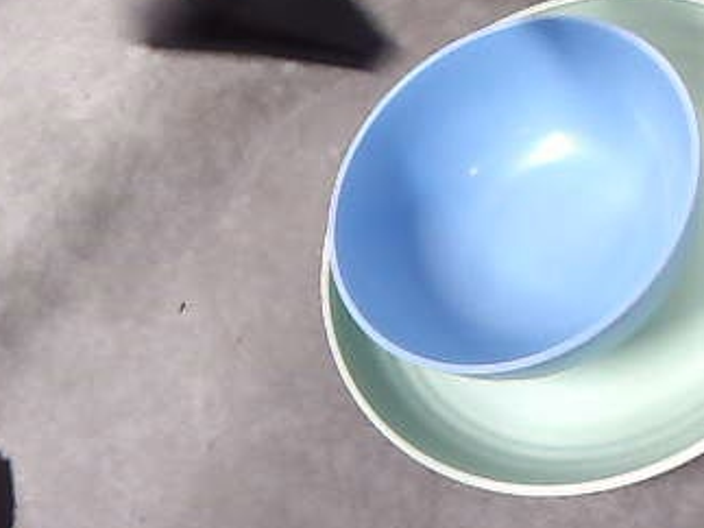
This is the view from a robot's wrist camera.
Straight-line range from the fingertips to the blue bowl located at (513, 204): 0.278 m.
Counting only the direction the gripper points, the plate located at (609, 422) is ahead of the jaw tips by 0.187 m.
